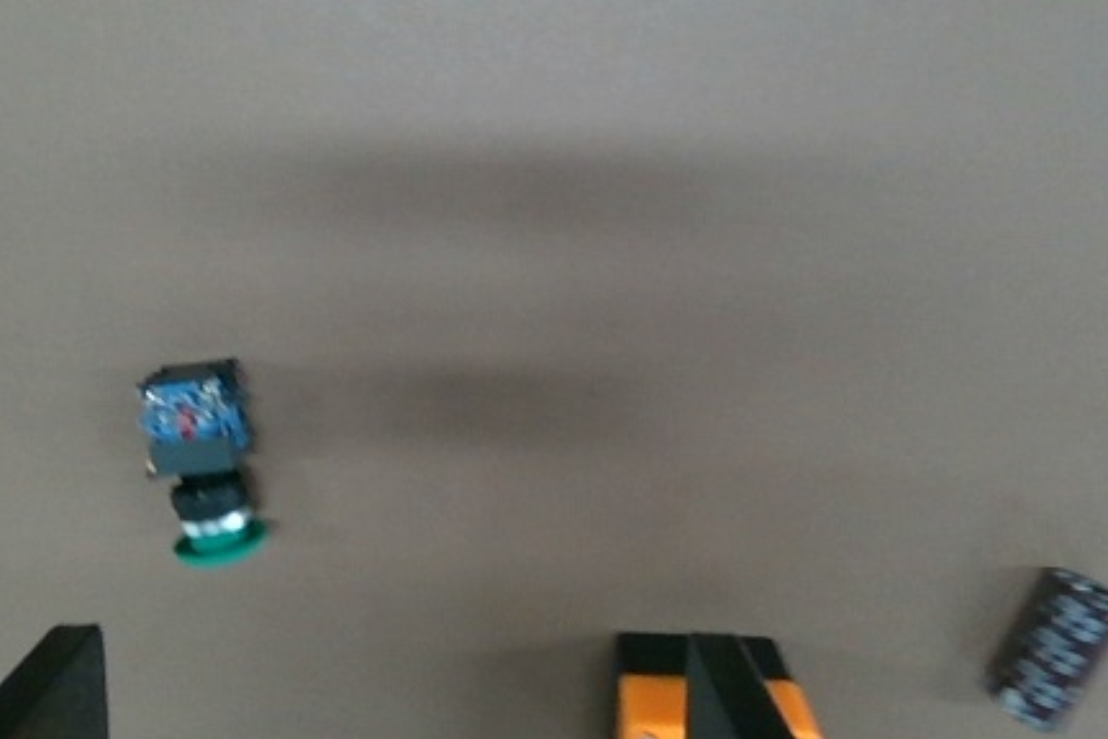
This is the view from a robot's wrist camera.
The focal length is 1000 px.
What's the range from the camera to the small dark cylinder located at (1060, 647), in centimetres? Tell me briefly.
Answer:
The distance between the lens and the small dark cylinder located at (1060, 647) is 40.1 centimetres.
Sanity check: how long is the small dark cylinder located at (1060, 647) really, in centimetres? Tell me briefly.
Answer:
The maximum extent of the small dark cylinder located at (1060, 647) is roughly 6.5 centimetres.
